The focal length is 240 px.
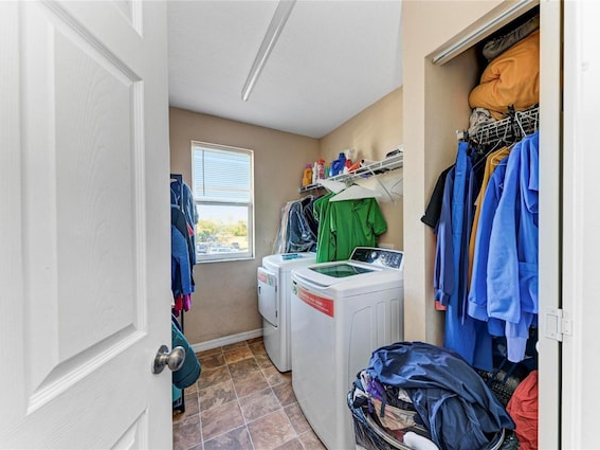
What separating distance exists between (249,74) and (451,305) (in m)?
2.16

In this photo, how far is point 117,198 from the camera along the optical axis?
545mm

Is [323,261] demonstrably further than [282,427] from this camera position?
Yes

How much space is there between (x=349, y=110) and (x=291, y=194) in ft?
4.06

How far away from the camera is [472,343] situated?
3.79ft

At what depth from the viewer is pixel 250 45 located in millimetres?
1679

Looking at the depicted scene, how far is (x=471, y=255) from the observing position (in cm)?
112

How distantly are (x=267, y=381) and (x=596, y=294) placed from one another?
2276mm

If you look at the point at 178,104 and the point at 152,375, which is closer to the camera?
the point at 152,375

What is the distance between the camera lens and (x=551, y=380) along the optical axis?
2.10ft

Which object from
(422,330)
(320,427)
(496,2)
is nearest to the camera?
(496,2)

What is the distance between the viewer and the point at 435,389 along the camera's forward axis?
82 cm

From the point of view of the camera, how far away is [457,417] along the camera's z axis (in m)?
0.77

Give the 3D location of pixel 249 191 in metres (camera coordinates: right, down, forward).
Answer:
(-0.61, -0.42, 3.04)

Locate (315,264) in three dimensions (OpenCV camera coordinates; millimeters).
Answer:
(153, 354, 2206)

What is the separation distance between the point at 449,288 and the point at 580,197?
664 millimetres

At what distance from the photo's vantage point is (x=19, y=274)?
37 cm

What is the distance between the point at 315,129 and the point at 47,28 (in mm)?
2876

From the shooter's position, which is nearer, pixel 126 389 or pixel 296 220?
pixel 126 389

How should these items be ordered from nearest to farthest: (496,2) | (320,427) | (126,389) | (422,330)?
1. (126,389)
2. (496,2)
3. (422,330)
4. (320,427)

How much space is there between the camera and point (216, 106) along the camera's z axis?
2.57m

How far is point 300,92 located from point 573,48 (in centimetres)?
195

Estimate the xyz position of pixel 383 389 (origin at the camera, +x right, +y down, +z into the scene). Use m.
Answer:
(0.33, 0.63, 0.92)
